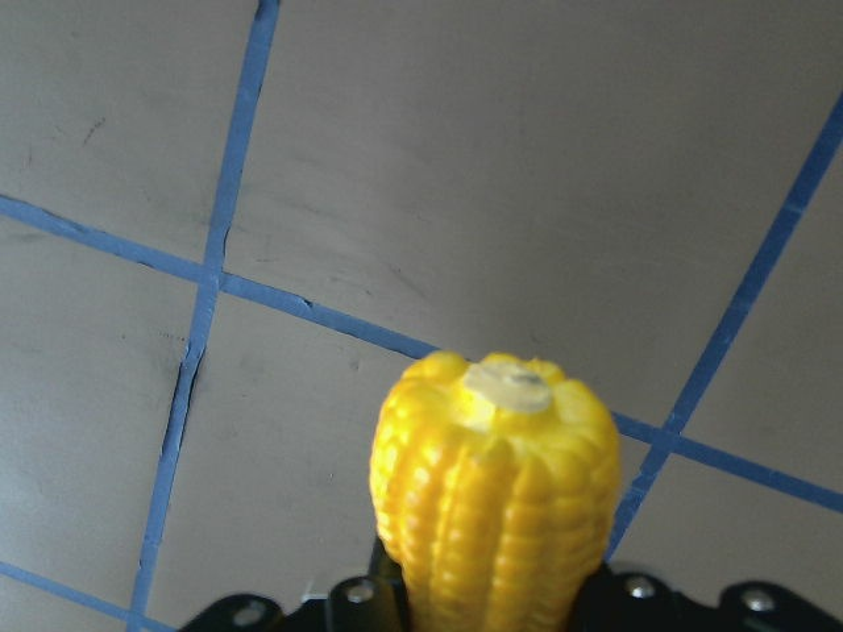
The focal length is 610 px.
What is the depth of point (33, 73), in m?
0.28
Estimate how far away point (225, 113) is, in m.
0.28
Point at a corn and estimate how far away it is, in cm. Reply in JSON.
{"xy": [495, 468], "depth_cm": 9.9}
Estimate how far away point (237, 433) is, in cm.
33.2
